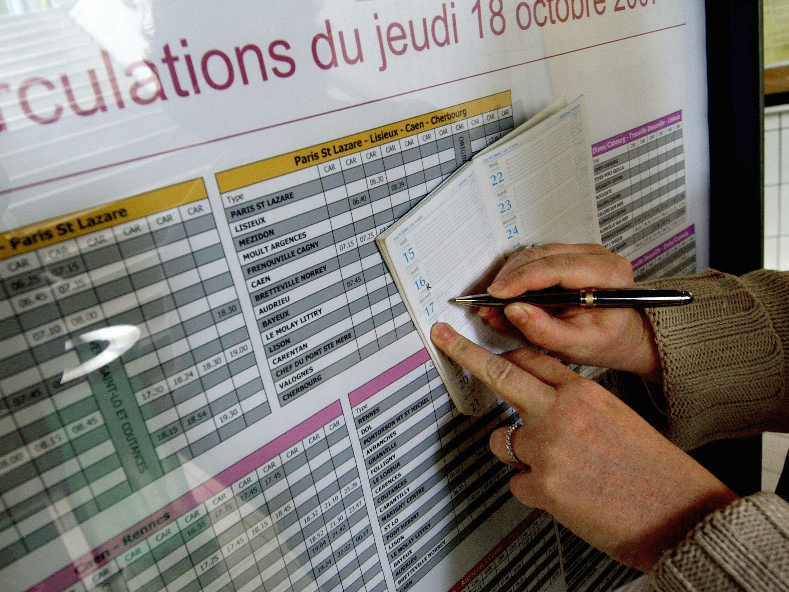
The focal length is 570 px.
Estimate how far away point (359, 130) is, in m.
0.273
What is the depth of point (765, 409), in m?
0.396
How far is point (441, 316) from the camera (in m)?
0.310
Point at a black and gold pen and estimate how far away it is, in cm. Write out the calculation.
Location: (587, 298)
Opposite edges: (452, 301), (693, 298)
Apparent span = √((693 - 452)² + (301 - 298)²) = 241 px
Physical span ≈ 13.5 cm
Distance from the camera = focal length · physical span / apparent span = 570 · 13.5 / 241 = 31.9 cm
